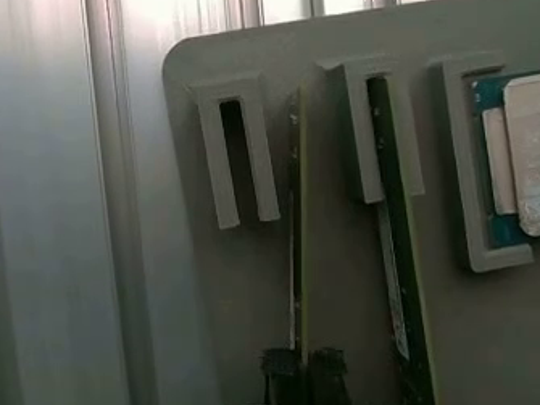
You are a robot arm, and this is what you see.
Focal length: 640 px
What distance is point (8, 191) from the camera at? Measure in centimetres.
18.0 cm.
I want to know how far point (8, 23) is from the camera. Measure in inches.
6.9 in.
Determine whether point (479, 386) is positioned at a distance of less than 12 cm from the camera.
No.
